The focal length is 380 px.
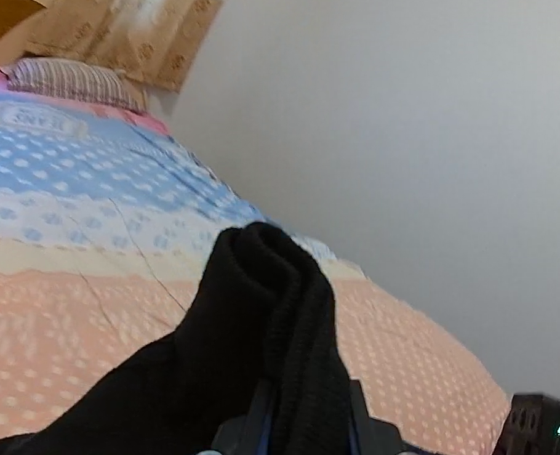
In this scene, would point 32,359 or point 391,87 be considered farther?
point 391,87

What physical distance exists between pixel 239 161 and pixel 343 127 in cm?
59.6

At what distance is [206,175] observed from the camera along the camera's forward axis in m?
1.07

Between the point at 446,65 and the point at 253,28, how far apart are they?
3.720ft

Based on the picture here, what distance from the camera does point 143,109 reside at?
1611 millimetres

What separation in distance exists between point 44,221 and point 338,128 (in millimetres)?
1340

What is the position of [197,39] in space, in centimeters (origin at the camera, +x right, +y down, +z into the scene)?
(-45.3, -102.9, 183.7)

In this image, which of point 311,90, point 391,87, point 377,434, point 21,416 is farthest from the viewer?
point 311,90

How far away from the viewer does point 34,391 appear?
0.760 ft

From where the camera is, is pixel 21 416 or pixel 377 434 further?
pixel 21 416

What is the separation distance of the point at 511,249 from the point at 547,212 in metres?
0.19

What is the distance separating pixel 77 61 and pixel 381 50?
1.34 m

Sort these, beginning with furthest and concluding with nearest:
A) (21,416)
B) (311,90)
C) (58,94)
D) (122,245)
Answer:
(311,90), (58,94), (122,245), (21,416)

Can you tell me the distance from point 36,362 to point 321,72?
169.0 cm

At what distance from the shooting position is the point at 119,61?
159.2cm

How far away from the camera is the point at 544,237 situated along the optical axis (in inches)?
41.87

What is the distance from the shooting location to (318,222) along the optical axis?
1633 millimetres

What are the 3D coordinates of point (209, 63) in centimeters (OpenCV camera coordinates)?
(-40.4, -94.1, 197.9)

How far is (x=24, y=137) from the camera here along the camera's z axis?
699mm

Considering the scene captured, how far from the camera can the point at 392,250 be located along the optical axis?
1.41m

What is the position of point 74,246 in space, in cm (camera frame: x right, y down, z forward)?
(-27.3, 1.5, 45.1)

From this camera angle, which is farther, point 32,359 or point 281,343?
point 32,359

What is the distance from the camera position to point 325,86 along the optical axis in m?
1.65
